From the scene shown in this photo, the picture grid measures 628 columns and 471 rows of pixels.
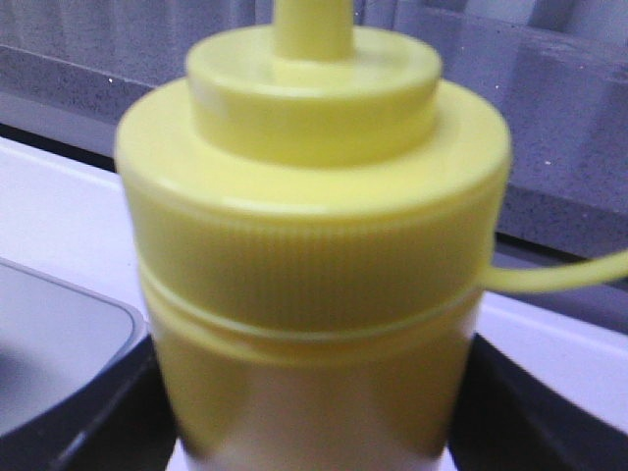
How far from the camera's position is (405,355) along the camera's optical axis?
0.069 m

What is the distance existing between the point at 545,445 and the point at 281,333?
42mm

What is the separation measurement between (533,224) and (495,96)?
190mm

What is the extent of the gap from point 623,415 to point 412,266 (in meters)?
0.311

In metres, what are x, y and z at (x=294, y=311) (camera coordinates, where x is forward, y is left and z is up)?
(0.061, 0.002, -0.011)

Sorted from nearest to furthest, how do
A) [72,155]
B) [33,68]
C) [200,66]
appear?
[200,66]
[33,68]
[72,155]

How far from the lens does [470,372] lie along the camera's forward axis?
92mm

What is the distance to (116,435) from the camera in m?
0.076

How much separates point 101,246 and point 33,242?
47 millimetres

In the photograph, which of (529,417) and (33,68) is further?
(33,68)

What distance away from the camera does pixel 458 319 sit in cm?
7.6

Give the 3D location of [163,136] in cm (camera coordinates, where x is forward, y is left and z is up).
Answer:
(6.4, 2.0, 1.2)

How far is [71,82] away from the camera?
0.402 meters

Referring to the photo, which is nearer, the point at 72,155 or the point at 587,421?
the point at 587,421

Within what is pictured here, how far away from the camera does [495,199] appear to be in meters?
0.070

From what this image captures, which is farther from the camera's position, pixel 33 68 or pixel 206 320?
pixel 33 68

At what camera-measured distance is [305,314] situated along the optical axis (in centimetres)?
6.1

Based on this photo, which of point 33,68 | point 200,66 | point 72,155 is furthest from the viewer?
point 72,155

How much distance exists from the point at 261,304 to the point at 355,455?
0.033 metres

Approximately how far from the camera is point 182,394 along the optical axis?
0.268 ft

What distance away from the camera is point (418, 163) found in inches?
2.43

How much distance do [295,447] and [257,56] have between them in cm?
5.7

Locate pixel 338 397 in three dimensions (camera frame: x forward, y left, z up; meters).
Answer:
(0.068, -0.004, -0.024)
